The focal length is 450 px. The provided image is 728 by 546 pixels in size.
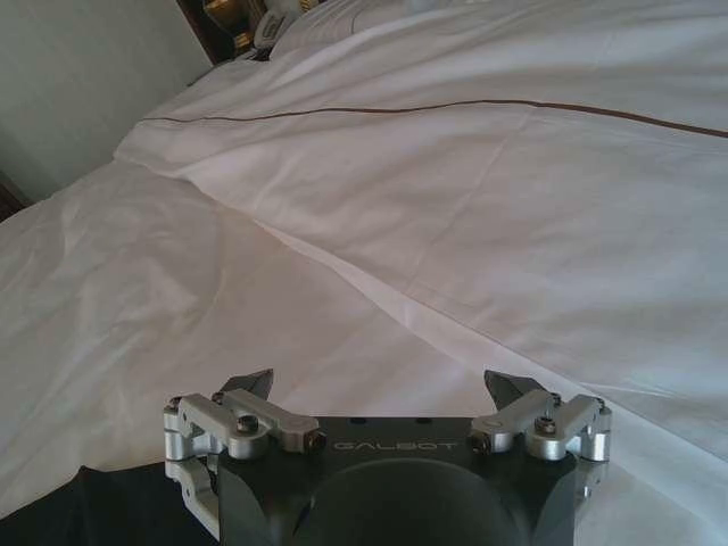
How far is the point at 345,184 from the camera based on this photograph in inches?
16.87

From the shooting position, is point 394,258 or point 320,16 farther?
point 320,16

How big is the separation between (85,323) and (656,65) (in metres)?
0.66

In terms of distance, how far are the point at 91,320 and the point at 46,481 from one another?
0.774 feet

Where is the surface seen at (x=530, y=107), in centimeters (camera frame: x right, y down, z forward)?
(13.8, -13.6, 35.7)

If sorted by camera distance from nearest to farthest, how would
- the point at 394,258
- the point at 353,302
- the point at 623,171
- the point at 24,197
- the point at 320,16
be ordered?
the point at 623,171, the point at 394,258, the point at 353,302, the point at 320,16, the point at 24,197

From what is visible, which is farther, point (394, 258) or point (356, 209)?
point (356, 209)

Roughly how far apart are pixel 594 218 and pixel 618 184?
29 millimetres

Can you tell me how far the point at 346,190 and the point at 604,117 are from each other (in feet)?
0.72

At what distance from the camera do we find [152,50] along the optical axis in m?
2.98

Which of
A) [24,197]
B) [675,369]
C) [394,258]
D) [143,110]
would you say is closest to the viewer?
[675,369]

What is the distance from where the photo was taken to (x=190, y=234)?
0.65 m

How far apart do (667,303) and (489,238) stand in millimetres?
110

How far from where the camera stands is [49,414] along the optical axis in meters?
0.46

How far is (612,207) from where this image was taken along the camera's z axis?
27.2 centimetres

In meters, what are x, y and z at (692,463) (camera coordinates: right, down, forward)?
(0.145, 0.082, 0.193)

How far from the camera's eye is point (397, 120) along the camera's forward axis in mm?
429

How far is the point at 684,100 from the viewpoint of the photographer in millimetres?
300

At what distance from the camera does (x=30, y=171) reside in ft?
9.20

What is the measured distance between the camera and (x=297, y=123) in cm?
55.9

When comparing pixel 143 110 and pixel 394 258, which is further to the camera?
pixel 143 110

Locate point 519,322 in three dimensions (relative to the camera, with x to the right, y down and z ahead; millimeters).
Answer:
(94, 27, 262)

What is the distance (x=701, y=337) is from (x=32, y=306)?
78.9 cm
